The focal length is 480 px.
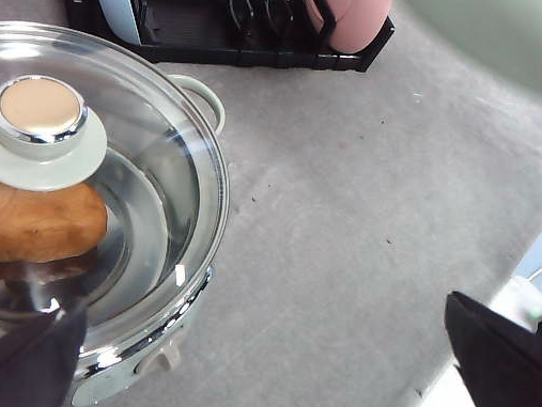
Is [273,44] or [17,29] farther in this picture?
[273,44]

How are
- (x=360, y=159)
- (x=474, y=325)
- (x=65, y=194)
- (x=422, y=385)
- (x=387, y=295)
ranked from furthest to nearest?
(x=360, y=159)
(x=387, y=295)
(x=422, y=385)
(x=65, y=194)
(x=474, y=325)

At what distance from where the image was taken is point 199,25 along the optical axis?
0.620m

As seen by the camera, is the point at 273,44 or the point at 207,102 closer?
the point at 207,102

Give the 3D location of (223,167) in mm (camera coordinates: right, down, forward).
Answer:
(-35, -27, 355)

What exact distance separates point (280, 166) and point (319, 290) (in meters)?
0.151

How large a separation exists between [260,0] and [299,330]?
452 mm

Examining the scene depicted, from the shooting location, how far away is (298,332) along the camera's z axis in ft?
1.511

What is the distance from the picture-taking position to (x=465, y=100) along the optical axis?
0.770 meters

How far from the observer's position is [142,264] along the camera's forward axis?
39.9 centimetres

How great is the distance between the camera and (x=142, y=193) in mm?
426

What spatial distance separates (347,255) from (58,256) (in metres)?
0.294

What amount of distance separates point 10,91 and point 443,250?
48.7 cm

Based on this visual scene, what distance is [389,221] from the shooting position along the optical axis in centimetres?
57.5

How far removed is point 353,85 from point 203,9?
0.755 ft

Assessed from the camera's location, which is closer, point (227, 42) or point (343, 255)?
point (343, 255)

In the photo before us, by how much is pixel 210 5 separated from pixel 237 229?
0.332 metres

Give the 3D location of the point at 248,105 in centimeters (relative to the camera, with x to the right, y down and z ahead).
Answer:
(-2.7, -12.1, 59.1)

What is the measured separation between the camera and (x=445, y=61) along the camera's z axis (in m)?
0.810

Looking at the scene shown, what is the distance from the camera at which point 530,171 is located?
2.400 feet

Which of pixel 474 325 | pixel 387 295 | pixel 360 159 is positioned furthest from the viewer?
pixel 360 159

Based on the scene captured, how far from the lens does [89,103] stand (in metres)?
0.389

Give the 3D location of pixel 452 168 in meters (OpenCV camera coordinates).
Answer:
(0.251, -0.049, 0.670)
